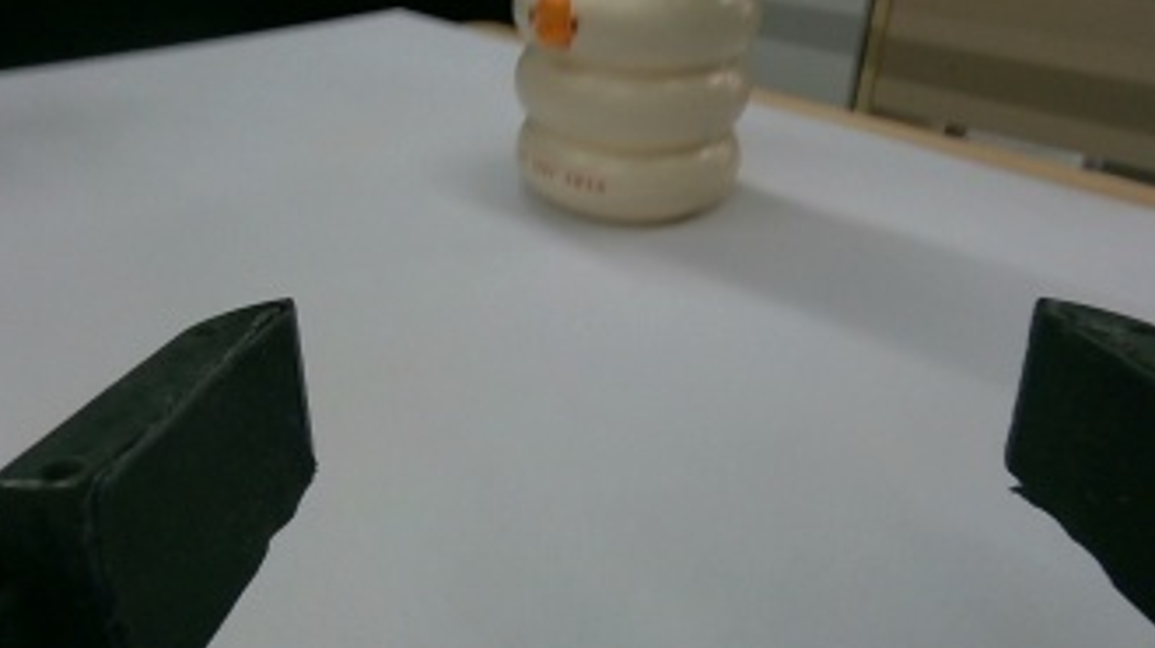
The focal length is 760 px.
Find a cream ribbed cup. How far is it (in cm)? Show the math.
Location: (638, 89)
Opposite edges: (516, 84), (747, 84)
Apparent size = 747 - 516 = 231 px
Real size: about 9.6 cm
Distance from the camera = focal length * real size / apparent size = 760 * 9.6 / 231 = 31.6 cm
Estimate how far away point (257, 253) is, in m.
0.30
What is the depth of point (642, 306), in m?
0.27
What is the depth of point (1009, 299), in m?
0.28
